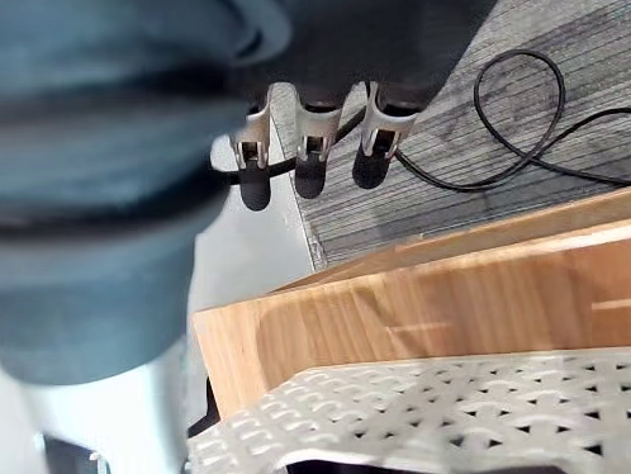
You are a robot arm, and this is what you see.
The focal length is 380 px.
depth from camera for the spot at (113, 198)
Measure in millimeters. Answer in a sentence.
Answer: The spot at (113, 198) sits 47 mm from the camera.
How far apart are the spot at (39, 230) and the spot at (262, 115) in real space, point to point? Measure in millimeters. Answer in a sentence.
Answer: Between the spot at (39, 230) and the spot at (262, 115), the distance is 102 mm.
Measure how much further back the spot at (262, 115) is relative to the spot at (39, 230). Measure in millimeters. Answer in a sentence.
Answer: With the spot at (39, 230) set to zero depth, the spot at (262, 115) sits at 92 mm.
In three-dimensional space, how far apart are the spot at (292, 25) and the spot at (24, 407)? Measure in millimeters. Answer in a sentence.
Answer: The distance separating the spot at (292, 25) and the spot at (24, 407) is roughly 354 mm.
